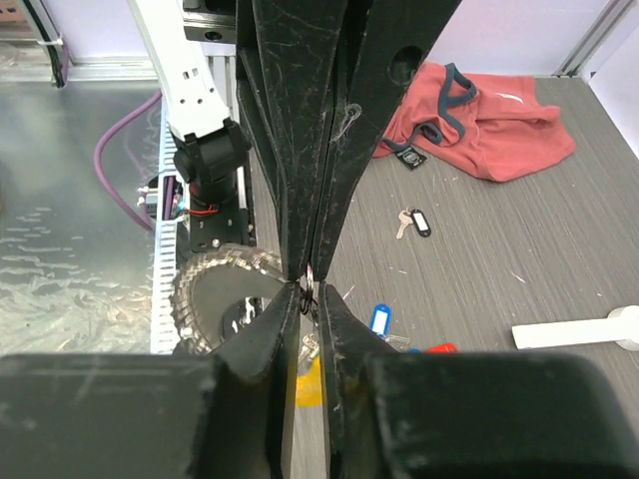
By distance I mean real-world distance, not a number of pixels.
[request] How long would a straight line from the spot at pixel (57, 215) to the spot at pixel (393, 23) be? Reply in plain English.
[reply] It comes to 58.7 cm.
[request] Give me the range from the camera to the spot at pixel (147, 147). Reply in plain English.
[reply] It's roughly 61.1 cm from the lens.
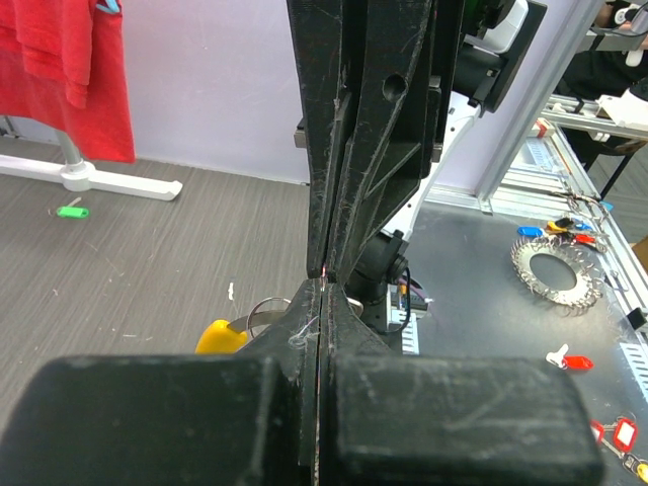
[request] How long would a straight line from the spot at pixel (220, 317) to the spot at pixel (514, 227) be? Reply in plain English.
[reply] It comes to 59.3 cm.
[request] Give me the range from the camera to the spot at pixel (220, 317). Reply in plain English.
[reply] It's roughly 57.0 cm from the lens.
